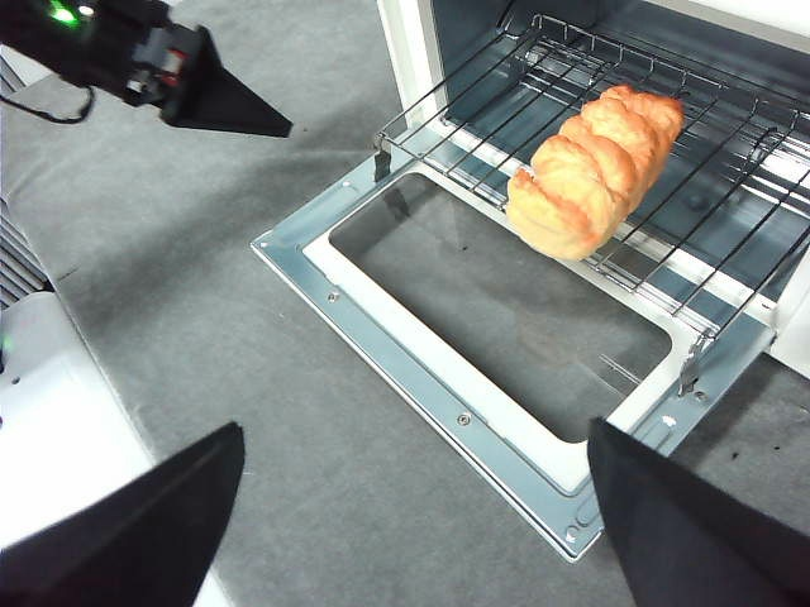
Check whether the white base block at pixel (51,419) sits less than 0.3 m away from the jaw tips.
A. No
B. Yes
A. No
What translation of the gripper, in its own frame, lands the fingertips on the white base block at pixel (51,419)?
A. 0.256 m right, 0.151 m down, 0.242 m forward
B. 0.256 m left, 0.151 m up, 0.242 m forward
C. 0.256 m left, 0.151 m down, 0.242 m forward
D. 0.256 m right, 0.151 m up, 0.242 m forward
C. 0.256 m left, 0.151 m down, 0.242 m forward
